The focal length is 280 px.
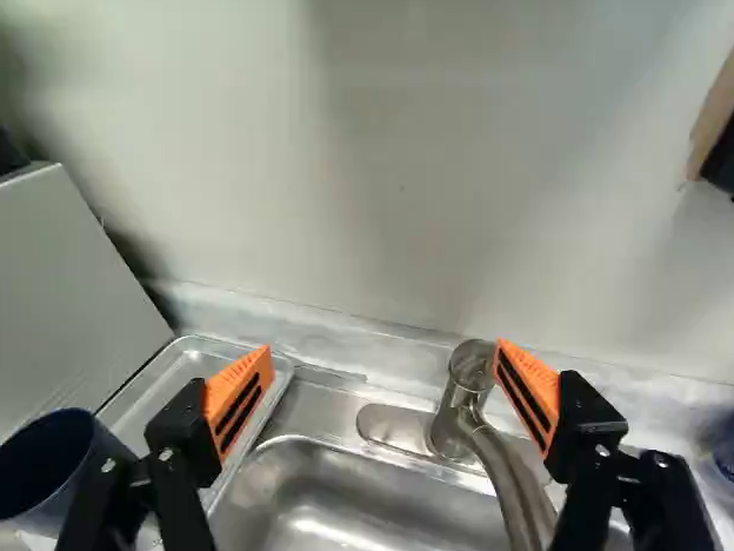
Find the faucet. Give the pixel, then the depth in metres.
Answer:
(468, 380), 0.264 metres

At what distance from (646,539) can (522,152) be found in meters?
0.261

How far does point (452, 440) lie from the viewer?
31.7cm

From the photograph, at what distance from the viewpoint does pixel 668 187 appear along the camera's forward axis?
0.227 metres

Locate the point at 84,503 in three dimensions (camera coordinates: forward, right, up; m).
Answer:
(0.088, -0.092, -0.074)

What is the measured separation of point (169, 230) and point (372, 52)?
0.383 metres

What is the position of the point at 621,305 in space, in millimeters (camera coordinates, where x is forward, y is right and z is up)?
(301, 289, -34)

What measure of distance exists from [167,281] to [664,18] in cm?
67.7

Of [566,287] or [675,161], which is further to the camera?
[566,287]

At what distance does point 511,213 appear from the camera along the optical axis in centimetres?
27.9

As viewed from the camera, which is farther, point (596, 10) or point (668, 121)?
point (668, 121)

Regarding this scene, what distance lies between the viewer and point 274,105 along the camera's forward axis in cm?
28.7

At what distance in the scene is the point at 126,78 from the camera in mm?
316

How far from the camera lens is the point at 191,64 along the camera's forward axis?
11.30 inches

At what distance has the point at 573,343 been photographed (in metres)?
0.350

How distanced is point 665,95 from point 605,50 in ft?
0.192

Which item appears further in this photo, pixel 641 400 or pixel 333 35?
pixel 641 400

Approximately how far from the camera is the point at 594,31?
19.0 centimetres
